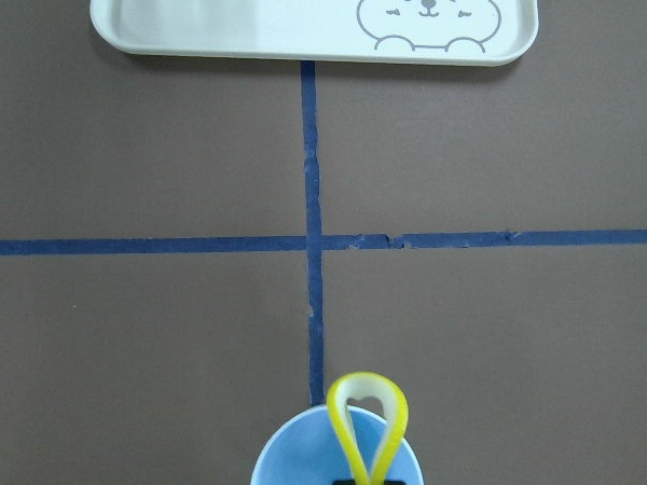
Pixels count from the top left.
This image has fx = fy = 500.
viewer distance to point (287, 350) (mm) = 310
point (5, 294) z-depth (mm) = 311
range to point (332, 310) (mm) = 315
